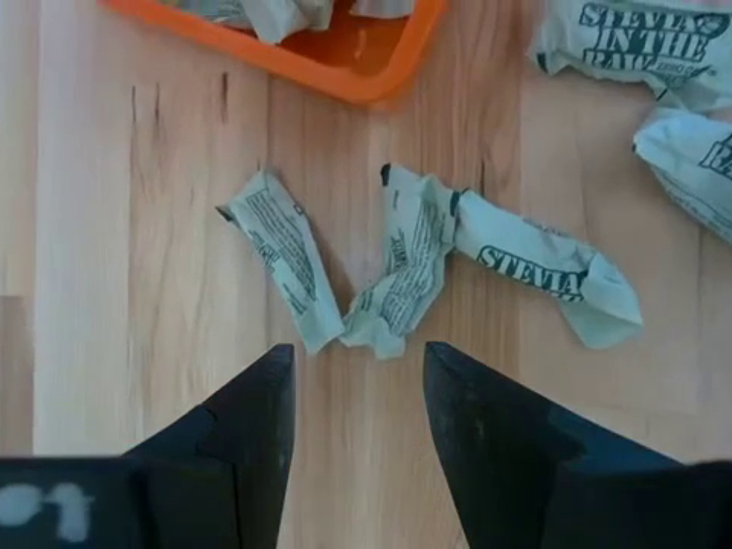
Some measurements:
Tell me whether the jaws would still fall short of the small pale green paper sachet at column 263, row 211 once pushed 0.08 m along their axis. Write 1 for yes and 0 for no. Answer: 0
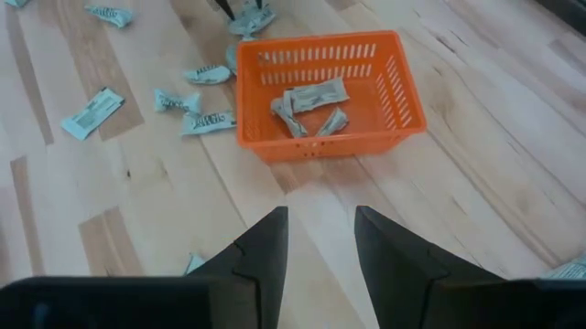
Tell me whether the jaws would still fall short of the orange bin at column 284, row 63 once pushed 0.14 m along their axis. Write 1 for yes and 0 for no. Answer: 1
